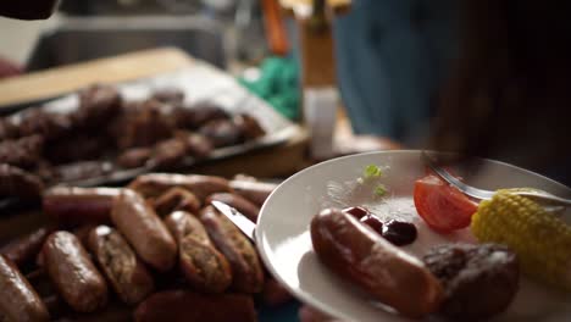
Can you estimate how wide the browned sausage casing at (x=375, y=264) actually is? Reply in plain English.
For the browned sausage casing at (x=375, y=264), the width is 38 mm.
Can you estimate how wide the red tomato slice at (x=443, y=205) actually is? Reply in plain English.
For the red tomato slice at (x=443, y=205), the width is 38 mm.
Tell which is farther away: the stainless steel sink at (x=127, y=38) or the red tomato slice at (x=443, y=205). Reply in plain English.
Between the stainless steel sink at (x=127, y=38) and the red tomato slice at (x=443, y=205), the object deeper in the scene is the stainless steel sink.
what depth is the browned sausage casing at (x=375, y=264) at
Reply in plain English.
The depth at the browned sausage casing at (x=375, y=264) is 652 mm.
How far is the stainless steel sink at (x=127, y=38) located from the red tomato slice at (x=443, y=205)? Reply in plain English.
The red tomato slice at (x=443, y=205) lies at a distance from the stainless steel sink at (x=127, y=38) of about 1127 mm.
